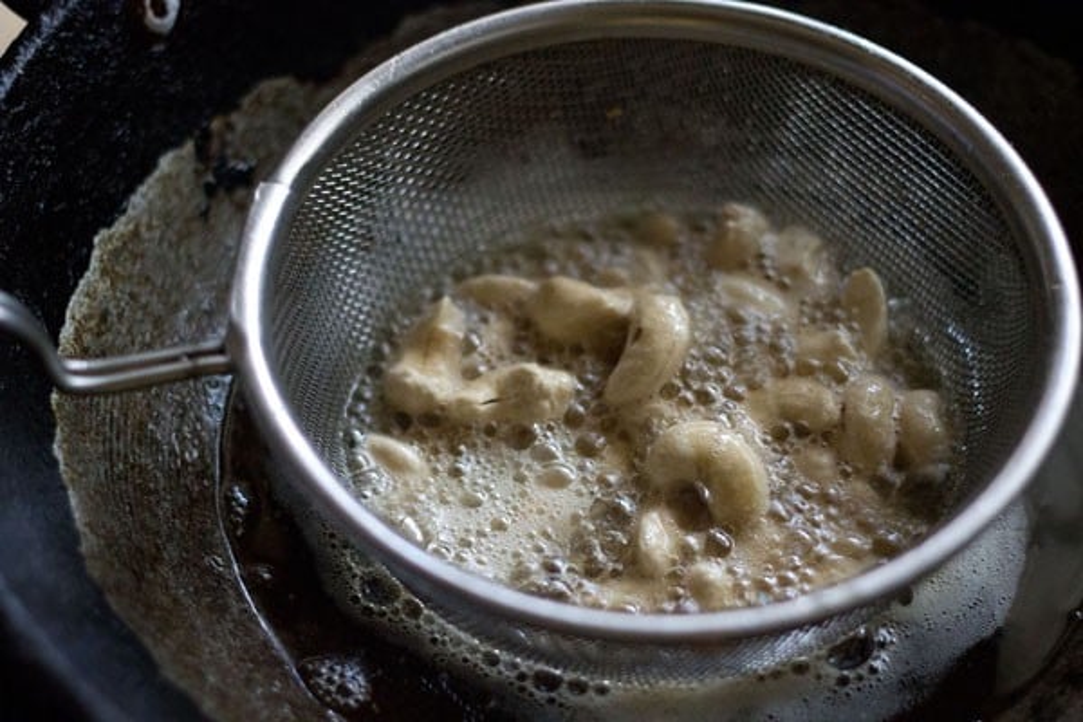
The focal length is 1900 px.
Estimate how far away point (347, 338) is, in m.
0.340
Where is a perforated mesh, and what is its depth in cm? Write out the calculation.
Location: (657, 157)
Edge pixels: (300, 190), (1015, 222)
Apparent span = √((1015 − 300)² + (222 − 190)²) = 716 px
Physical span ≈ 13.0 cm
Depth = focal length × physical span ÷ apparent span = 1900 × 13.0 ÷ 716 = 34.5 cm
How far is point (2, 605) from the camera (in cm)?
25.9
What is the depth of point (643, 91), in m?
0.354
